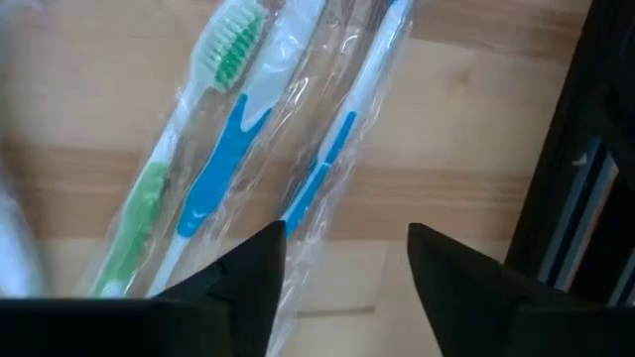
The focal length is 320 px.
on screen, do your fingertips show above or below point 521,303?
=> Above
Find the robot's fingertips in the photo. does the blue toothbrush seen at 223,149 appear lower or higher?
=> Higher
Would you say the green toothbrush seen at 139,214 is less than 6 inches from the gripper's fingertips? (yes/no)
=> Yes
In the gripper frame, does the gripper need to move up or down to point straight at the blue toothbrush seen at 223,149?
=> Up
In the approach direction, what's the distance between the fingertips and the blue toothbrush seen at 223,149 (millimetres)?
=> About 26 millimetres
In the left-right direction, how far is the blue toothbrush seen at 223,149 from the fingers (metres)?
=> Left 0.047 metres
